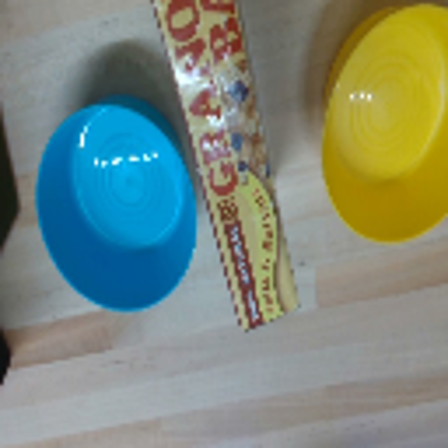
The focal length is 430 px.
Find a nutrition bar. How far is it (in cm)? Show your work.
Location: (229, 159)
Edge pixels: (202, 164), (263, 148)
Apparent size = √((263 − 202)² + (164 − 148)²) = 63 px
Physical size ≈ 3.2 cm
Depth = focal length × physical size ÷ apparent size = 430 × 3.2 ÷ 63 = 21.8 cm
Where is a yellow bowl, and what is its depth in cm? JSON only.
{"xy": [390, 113], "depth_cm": 34.6}
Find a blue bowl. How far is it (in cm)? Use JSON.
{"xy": [113, 204], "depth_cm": 36.9}
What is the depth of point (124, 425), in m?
0.462
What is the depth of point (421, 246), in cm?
38.7
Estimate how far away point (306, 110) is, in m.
0.345
